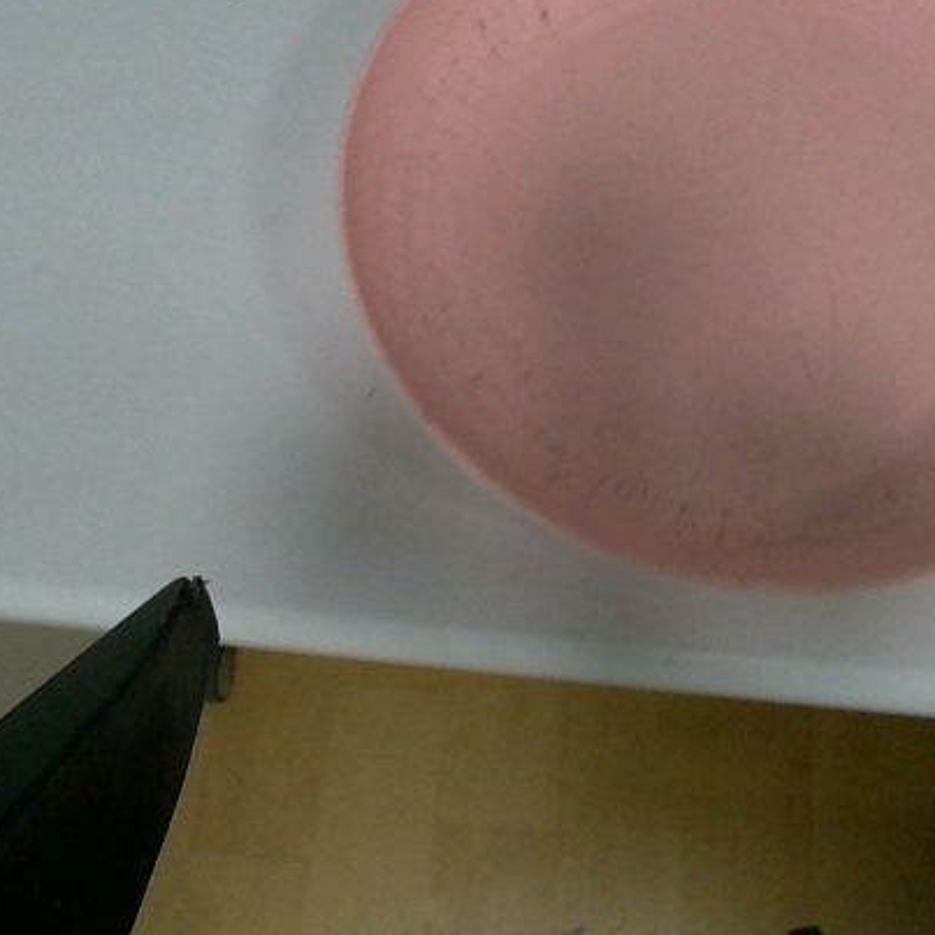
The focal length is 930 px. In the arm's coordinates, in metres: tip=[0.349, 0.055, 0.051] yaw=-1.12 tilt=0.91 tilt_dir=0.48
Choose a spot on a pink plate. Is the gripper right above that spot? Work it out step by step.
Pink plate: at (766, 205)
Where the gripper would land: (533, 686)
Gap right in the picture ≈ 0.069 m
Gap up in the picture ≈ 0.136 m
Picture right, in the arm's axes = (cos(yaw), sin(yaw)) = (cos(-1.12), sin(-1.12)) = (0.436, -0.900)
Picture up, in the arm's axes = (-sin(yaw), cos(yaw)) = (0.900, 0.436)
Move = gap right · picture right + gap up · picture up = 0.069 · (0.436, -0.900) + 0.136 · (0.900, 0.436) = (0.152, -0.003) m
Goal = tip + move = (0.349, 0.055) + (0.152, -0.003) = (0.501, 0.052) m
Length of the move = √(0.152² + (-0.003)²) = 0.152 m
Lined up (within 0.02 m)? 0.152 ≥ 0.02, so no
